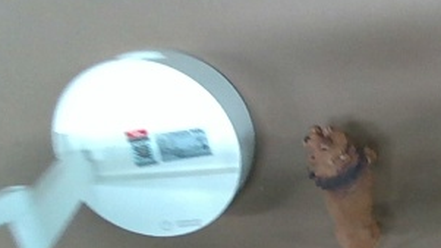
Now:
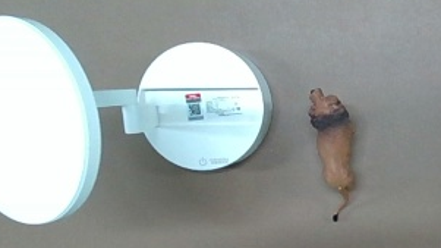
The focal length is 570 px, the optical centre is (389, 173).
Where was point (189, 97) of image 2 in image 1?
[131, 135]
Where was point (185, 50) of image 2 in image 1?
[115, 71]
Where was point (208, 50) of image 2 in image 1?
[150, 71]
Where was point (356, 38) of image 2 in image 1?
[367, 22]
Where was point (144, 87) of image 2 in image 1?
[64, 128]
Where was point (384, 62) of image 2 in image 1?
[412, 55]
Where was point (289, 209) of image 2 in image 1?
out of view
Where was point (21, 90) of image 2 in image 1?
out of view
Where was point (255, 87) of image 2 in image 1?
[224, 117]
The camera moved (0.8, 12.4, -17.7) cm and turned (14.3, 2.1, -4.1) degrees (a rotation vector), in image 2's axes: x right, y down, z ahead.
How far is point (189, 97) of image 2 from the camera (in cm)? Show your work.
Match in image 1: (131, 135)
Lens distortion: small
Without the rotation = (131, 135) rotated by (-14.3, -2.1, 4.1) degrees = (101, 259)
Disparity in y = 259 − 97 = 162 px
Pixels from centre = 259 − 173 = 86 px
Depth = (focal length × move down − pixels from centre × move ahead) / disparity = (570 × 12.4 − 86 × (-17.7)) / 162 = (7068 − (-1522.2)) / 162 = 8590.2 / 162 = 53.0 cm
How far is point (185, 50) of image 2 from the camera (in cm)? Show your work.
Match in image 1: (115, 71)
Lens distortion: small
Without the rotation = (115, 71) rotated by (-14.3, -2.1, 4.1) degrees = (97, 194)
Disparity in y = 194 − 50 = 144 px
Pixels from centre = 194 − 173 = 21 px
Depth = (focal length × move down − pixels from centre × move ahead) / disparity = (570 × 12.4 − 21 × (-17.7)) / 144 = (7068 − (-371.7)) / 144 = 7439.7 / 144 = 51.7 cm
